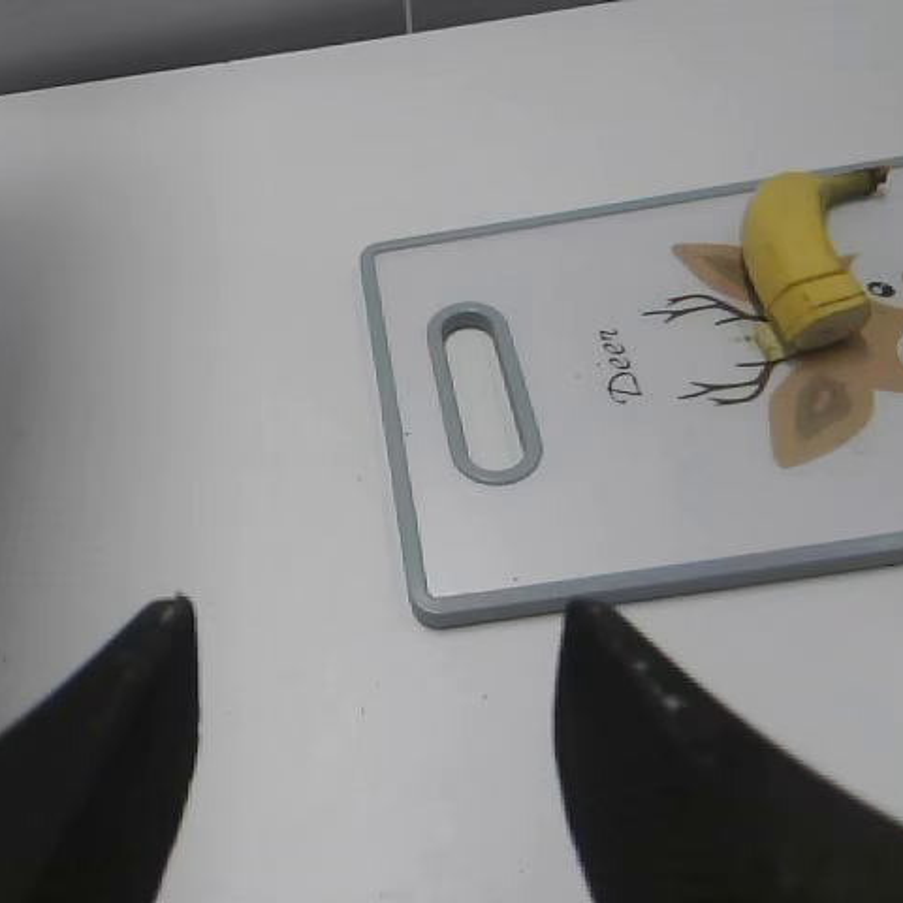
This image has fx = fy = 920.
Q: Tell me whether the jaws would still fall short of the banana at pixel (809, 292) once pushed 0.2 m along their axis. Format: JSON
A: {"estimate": true}
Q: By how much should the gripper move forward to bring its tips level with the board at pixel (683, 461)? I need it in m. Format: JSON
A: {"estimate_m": 0.259}
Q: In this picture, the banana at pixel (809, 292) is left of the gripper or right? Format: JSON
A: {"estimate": "right"}
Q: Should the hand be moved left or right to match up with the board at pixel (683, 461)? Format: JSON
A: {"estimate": "right"}
